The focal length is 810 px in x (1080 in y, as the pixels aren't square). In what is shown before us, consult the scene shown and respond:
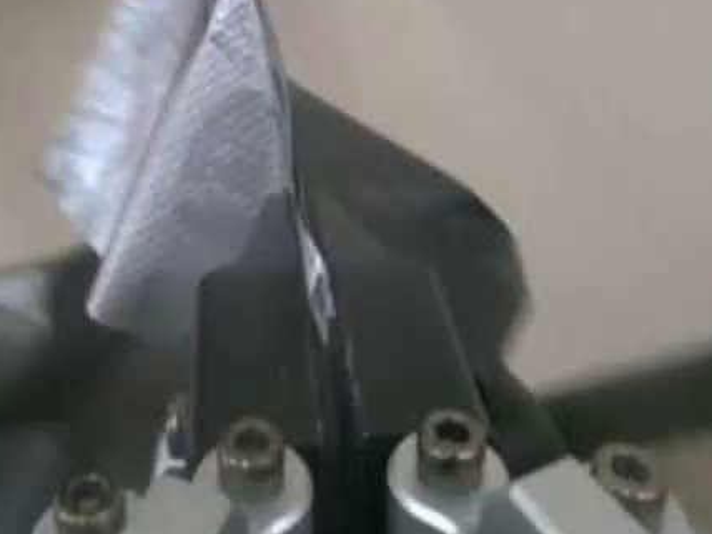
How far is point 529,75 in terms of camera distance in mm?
491

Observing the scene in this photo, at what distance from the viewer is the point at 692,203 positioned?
0.540 metres

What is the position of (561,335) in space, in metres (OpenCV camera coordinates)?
(0.138, 0.035, 0.583)

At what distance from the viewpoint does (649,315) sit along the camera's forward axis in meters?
0.579

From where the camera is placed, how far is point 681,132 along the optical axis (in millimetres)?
515

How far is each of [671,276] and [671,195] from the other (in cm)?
4.9

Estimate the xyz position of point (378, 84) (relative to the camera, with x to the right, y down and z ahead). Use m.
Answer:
(0.012, -0.082, 0.488)

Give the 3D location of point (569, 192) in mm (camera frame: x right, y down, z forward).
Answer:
(131, -35, 530)

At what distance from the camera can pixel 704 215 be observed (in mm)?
544

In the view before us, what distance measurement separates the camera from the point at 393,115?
1.632 ft

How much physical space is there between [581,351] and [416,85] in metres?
0.200

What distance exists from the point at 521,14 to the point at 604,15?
4.6cm

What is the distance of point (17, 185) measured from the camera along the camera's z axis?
0.500 m

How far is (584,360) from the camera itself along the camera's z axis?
595 millimetres

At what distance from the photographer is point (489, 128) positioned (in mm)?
507

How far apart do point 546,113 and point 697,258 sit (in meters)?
0.136
